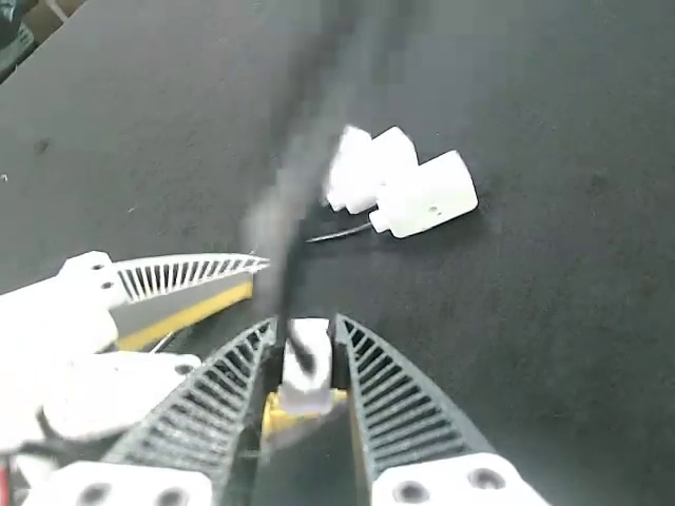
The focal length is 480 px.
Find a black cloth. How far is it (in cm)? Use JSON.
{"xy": [531, 305], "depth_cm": 21.5}
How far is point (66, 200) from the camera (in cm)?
36.0
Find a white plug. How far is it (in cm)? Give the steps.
Location: (435, 194)
Edge pixels: (370, 220), (471, 176)
Size in the image = √((471 − 370)² + (220 − 176)²) = 110 px
True size ≈ 5.5 cm
Distance from the camera = focal length × true size ÷ size in the image = 480 × 5.5 ÷ 110 = 24.0 cm
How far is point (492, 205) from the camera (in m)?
0.242
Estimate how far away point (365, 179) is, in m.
0.256
